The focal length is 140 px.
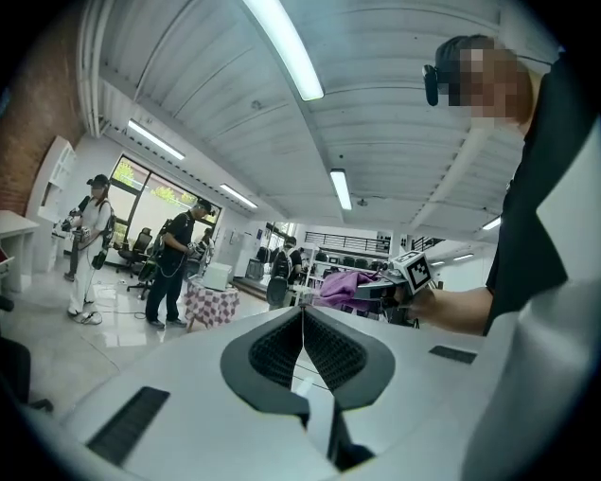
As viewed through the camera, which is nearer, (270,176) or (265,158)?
(265,158)

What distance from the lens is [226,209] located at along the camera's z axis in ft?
15.771

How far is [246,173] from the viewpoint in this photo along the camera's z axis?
3.074 meters

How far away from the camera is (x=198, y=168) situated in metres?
3.065

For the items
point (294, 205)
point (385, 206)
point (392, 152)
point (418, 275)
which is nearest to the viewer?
point (418, 275)

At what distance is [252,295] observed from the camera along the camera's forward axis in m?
4.190

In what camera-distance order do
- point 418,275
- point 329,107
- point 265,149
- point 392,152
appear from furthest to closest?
point 265,149 > point 392,152 > point 329,107 > point 418,275

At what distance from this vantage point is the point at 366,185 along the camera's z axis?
258.5cm

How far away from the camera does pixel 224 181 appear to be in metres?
3.621

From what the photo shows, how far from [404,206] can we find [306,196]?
2.427m

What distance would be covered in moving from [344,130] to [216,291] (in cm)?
256.4

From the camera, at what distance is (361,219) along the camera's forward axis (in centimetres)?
425.2

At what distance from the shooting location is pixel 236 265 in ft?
16.738

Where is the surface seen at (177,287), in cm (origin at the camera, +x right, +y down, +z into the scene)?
(-166.4, 63.7, 154.9)

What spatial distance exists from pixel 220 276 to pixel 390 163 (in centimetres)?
287.6

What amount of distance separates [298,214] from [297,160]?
2.679 meters

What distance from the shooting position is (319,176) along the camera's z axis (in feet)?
8.793

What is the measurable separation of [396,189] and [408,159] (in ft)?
2.807

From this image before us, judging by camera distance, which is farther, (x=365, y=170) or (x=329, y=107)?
(x=365, y=170)

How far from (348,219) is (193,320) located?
4.480 metres

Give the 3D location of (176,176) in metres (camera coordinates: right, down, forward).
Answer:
(-3.531, -1.811, 3.137)

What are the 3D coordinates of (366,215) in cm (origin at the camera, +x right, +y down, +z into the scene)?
(192.8, -73.1, 392.0)
